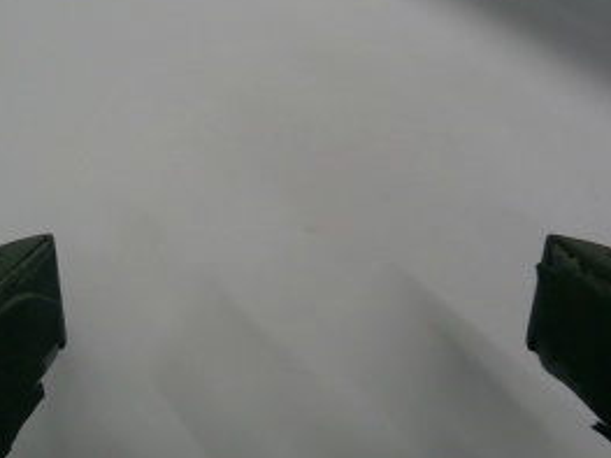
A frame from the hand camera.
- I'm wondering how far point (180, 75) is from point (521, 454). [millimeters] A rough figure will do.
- 136 millimetres.
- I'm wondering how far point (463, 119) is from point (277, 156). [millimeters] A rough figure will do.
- 55 millimetres.
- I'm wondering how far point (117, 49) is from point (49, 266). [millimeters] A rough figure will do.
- 104 millimetres.
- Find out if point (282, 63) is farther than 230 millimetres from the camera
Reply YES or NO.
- NO.
